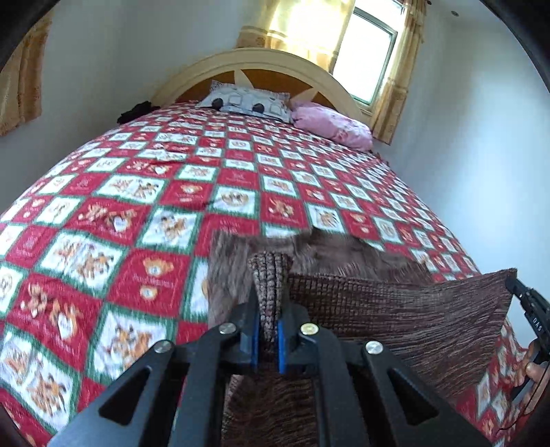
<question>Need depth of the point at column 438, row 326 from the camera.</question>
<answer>17.7 centimetres</answer>
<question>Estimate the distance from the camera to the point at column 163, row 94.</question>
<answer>115.0 centimetres</answer>
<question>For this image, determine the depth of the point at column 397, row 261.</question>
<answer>33.5 centimetres</answer>
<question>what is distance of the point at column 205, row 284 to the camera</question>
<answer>22.7 centimetres</answer>
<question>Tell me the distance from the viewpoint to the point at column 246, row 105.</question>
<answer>108.2 centimetres</answer>
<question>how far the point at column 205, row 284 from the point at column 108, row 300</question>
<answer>11.6 centimetres</answer>
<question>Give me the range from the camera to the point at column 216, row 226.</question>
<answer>30.0 centimetres</answer>
